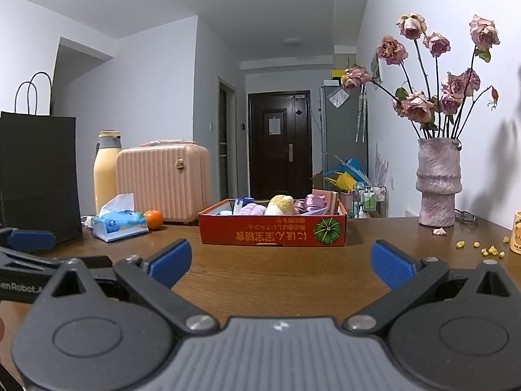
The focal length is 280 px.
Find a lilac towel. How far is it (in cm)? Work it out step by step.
Location: (250, 209)
Endpoints: (240, 208), (266, 209)
Apparent size = √((266 - 240)² + (209 - 208)²) = 26 px
Actual size ≈ 6.2 cm
Depth = focal length × actual size / apparent size = 280 × 6.2 / 26 = 66.8 cm
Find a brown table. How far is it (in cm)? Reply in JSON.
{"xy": [281, 280], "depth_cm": 42.7}
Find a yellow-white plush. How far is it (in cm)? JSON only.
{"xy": [280, 205], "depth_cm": 66.7}
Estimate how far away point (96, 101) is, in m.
3.220
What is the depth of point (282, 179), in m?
5.297
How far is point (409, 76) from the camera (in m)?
1.481
